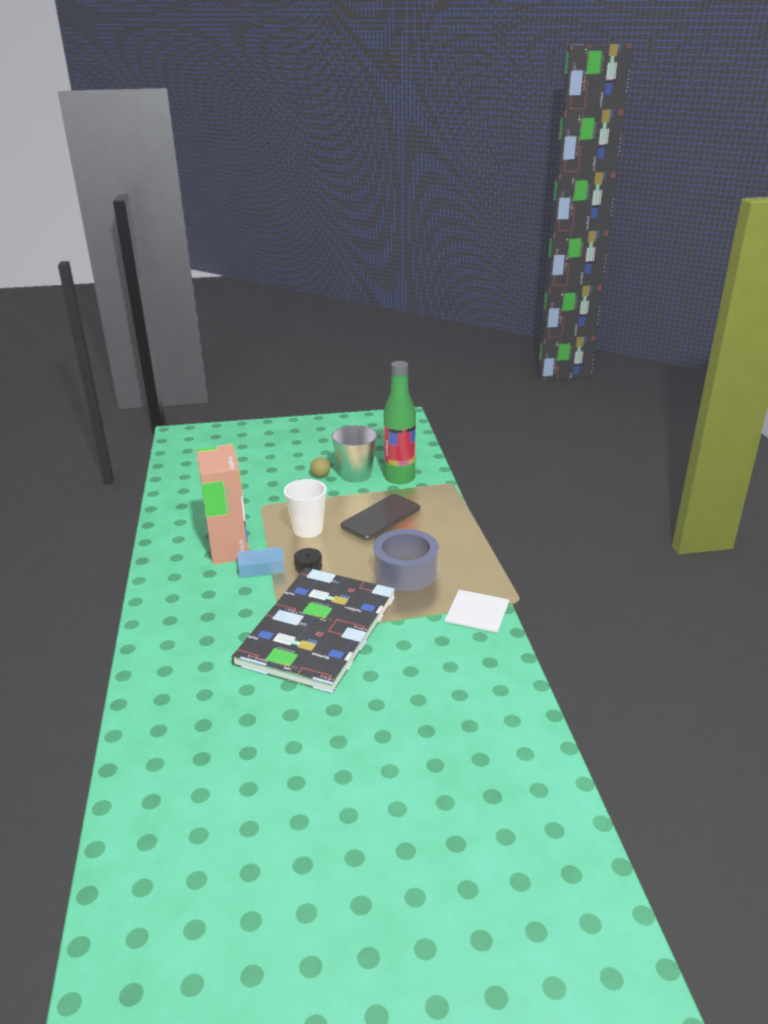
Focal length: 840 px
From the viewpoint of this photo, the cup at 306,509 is 1.41 m away.
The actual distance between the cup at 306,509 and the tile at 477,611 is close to 0.34 m.
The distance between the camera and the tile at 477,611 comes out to 1.26 m.
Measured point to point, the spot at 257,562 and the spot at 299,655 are 0.23 m apart.
